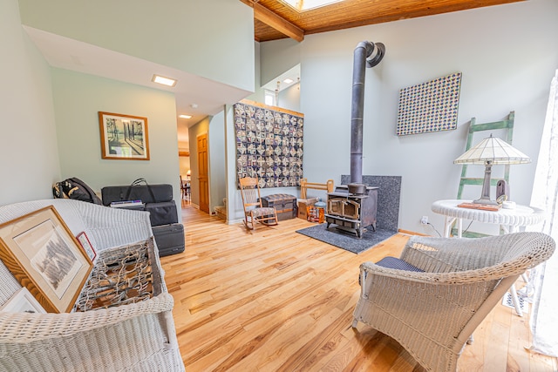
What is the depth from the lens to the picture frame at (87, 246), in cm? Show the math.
Edges: (79, 232), (95, 259)
Physical span across the line of sight: about 24.3 cm
Apparent span = sqrt((95 - 79)^2 + (259 - 232)^2) = 31 px
Focal length: about 190 px
Depth = focal length * physical span / apparent span = 190 * 24.3 / 31 = 148.9 cm
